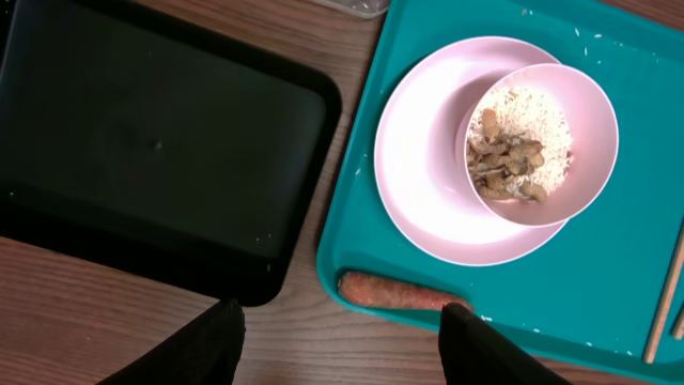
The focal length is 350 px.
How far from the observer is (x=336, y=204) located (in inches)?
11.55

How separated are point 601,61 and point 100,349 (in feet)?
1.67

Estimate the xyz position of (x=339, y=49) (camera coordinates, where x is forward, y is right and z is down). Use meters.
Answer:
(0.285, -0.004, -0.119)

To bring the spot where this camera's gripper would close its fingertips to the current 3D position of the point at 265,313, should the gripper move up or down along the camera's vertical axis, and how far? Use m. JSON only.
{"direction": "down", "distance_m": 0.074}

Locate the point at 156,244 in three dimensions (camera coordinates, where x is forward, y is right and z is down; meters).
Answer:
(0.296, -0.160, 0.043)

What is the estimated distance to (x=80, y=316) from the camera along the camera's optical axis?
0.30 meters

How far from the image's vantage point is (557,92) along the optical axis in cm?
26.5

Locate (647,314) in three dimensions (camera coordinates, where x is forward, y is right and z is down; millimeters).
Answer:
(338, 299, 119)

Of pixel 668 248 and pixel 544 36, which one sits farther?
pixel 668 248

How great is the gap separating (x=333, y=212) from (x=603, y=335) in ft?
0.97

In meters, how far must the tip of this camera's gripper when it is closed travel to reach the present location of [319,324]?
0.24

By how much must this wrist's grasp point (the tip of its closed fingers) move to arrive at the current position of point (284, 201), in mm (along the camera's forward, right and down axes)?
(203, -49, -28)

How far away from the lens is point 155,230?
29.4 cm

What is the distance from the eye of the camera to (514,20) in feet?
0.95

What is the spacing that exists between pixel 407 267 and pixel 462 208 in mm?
72

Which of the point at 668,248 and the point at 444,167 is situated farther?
the point at 668,248

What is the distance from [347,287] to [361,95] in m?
0.16

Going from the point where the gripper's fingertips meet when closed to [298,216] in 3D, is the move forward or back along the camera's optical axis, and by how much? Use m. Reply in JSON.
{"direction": "forward", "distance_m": 0.204}

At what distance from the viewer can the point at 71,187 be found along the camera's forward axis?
0.932 ft

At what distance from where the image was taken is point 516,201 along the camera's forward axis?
291mm

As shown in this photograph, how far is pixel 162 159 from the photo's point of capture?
28.6 cm

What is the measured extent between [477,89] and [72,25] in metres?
0.33

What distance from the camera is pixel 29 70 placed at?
0.883ft

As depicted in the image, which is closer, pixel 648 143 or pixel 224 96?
pixel 224 96

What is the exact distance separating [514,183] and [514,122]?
5.0 centimetres
